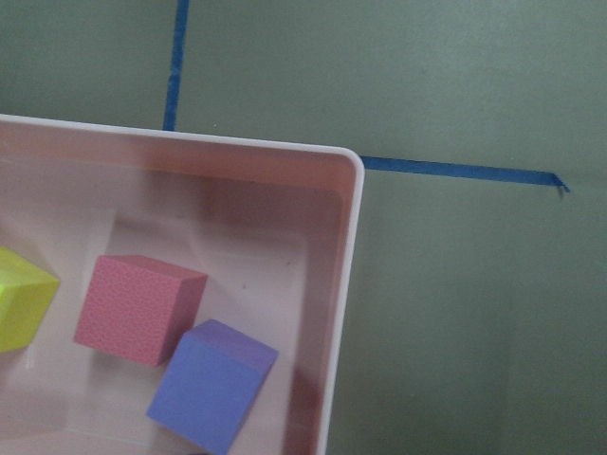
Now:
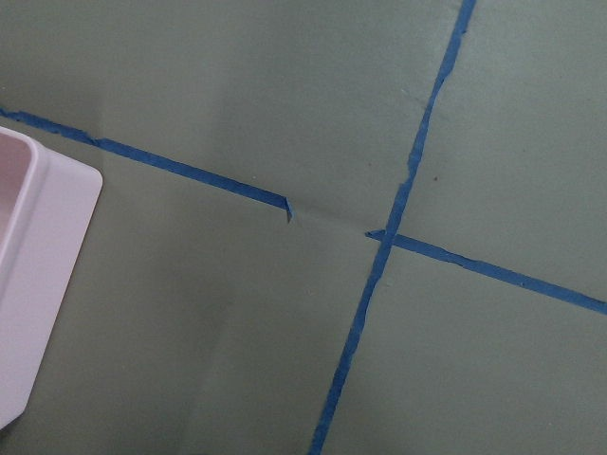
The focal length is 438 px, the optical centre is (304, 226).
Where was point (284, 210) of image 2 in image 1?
[555, 187]
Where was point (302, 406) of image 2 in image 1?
out of view
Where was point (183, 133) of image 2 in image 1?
[421, 129]
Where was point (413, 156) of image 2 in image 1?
out of view
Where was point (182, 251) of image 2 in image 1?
[450, 255]
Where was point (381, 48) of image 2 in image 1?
out of view
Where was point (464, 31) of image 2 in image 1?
out of view
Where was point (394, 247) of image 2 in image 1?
out of view
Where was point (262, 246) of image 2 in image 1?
[539, 232]
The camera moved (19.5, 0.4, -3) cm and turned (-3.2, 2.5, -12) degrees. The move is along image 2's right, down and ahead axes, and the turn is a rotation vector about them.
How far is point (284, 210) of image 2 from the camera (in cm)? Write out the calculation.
Match in image 1: (555, 187)
Lens distortion: small
Without the rotation = (555, 187) rotated by (3.2, -2.5, 12) degrees = (536, 214)
Shift in x = 536 - 284 = 252 px
Pixels from centre = 536 - 304 = 232 px
Depth = (focal length * move right - pixels from centre * move ahead) / shift = (438 * 19.5 - 232 * (-3)) / 252 = (8541 - (-696)) / 252 = 9237 / 252 = 36.7 cm
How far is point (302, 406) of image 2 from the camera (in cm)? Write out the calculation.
Match in image 1: out of view, so can't triangulate
Estimated depth ≈ 36.4 cm
